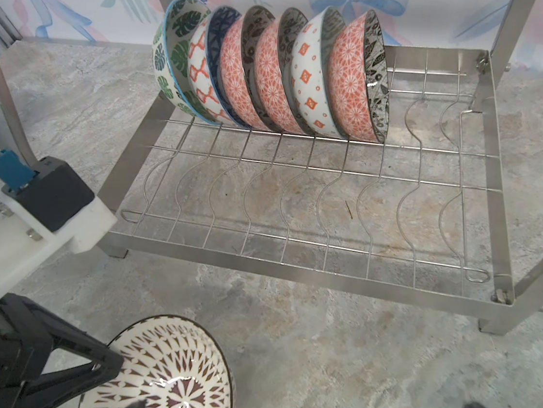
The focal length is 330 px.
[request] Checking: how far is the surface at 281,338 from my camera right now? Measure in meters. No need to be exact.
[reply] 0.29 metres
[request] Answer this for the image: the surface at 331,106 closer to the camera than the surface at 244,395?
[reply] no
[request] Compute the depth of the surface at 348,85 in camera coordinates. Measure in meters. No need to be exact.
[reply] 0.30 metres
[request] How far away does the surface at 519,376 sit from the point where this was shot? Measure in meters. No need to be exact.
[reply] 0.23 metres
